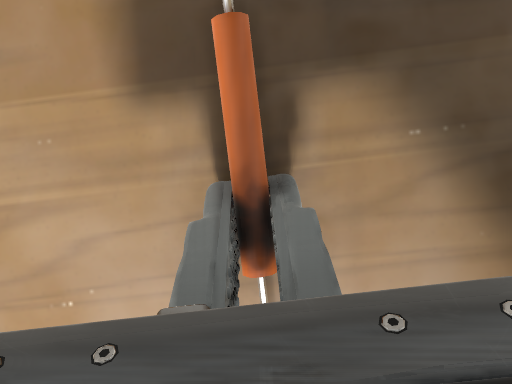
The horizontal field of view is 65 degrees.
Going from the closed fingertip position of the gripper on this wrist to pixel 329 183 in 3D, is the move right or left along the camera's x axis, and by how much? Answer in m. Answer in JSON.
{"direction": "right", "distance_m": 0.034}

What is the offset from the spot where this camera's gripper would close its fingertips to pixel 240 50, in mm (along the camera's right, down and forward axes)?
(-4, -52, -25)

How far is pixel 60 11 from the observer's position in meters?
0.183

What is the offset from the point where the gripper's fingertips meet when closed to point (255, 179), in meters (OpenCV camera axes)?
(0.001, -0.007, -0.021)

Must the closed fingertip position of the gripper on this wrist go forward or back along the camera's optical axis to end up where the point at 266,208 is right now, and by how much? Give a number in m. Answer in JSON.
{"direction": "back", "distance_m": 0.018}

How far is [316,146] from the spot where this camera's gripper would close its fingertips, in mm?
40

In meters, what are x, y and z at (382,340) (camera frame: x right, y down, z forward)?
(0.021, 0.024, 0.065)

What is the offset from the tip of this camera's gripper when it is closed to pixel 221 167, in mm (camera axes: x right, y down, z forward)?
(-15, -14, 18)

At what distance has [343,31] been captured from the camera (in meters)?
0.179

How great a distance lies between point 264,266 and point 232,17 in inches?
3.48

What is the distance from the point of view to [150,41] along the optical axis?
7.16 inches

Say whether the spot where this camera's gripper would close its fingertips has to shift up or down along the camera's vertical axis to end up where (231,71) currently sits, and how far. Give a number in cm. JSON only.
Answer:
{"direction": "up", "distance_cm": 4.5}

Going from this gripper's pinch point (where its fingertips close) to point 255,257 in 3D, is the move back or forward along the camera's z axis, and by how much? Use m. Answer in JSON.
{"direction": "back", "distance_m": 0.019}

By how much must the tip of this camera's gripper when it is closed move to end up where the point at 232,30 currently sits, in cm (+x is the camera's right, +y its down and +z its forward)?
(-0.7, -5.9, -2.6)

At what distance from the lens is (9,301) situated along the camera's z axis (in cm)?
18.7

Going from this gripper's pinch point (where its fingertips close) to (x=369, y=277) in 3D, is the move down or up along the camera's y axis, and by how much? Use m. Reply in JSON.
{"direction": "down", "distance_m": 0.036}

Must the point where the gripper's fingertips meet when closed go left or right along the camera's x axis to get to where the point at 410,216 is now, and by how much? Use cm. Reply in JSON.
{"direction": "right", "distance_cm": 7.1}

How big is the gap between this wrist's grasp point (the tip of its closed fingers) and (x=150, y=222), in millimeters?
53
